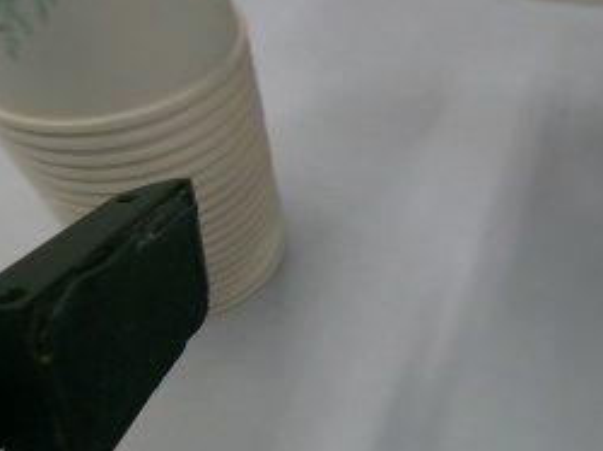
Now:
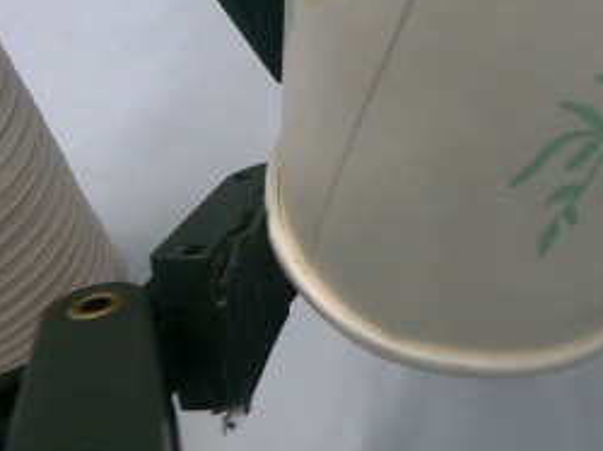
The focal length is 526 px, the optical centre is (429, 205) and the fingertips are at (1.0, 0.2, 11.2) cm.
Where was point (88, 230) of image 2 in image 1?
[261, 213]
